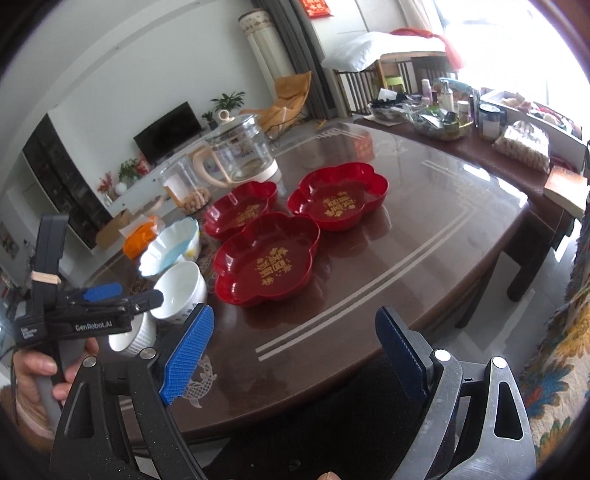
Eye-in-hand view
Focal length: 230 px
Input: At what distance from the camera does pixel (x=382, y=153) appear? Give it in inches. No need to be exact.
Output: 20
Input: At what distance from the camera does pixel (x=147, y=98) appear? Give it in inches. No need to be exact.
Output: 79
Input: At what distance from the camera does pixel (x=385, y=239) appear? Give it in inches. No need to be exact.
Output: 12
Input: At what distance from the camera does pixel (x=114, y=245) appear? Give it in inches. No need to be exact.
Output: 93
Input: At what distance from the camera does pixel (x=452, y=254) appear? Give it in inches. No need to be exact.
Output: 10
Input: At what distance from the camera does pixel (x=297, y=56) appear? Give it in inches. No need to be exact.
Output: 76
